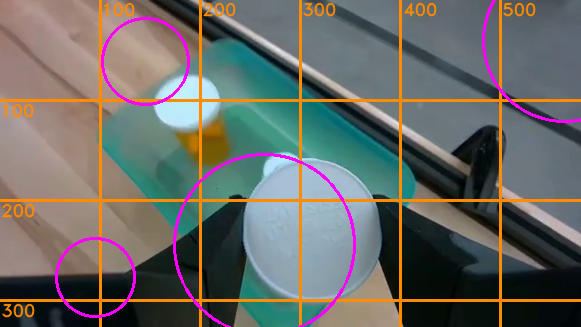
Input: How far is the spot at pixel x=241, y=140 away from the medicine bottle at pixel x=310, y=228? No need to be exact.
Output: It's about 7 inches.
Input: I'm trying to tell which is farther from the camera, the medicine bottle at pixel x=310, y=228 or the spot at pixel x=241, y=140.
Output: That would be the spot at pixel x=241, y=140.
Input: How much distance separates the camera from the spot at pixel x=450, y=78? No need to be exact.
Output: Looks like 54 inches.
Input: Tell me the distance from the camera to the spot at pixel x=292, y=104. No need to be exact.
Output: The spot at pixel x=292, y=104 sits about 9 inches away.
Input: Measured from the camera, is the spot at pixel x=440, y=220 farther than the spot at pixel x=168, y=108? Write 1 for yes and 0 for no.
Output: 1
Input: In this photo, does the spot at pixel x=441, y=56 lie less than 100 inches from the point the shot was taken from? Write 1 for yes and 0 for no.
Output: 1
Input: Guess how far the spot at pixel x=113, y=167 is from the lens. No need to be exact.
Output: Its depth is about 10 inches.
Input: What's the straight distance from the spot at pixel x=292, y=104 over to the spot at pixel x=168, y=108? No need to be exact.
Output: 4 inches
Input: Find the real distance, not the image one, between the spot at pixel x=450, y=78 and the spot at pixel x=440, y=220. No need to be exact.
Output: It comes to 54 inches.
